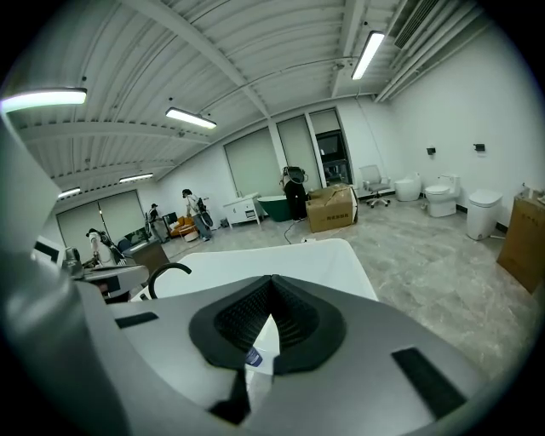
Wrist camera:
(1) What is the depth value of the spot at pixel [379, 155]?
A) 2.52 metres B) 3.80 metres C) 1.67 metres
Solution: A) 2.52 metres
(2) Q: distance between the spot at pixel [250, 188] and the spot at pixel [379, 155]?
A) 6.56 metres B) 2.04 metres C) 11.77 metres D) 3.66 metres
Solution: D) 3.66 metres
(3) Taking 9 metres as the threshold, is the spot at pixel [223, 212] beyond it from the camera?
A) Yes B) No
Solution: B) No
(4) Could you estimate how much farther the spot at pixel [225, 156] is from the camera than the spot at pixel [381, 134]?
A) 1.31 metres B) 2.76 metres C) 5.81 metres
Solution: A) 1.31 metres
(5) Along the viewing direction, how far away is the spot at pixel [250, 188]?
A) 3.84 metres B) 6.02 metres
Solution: A) 3.84 metres
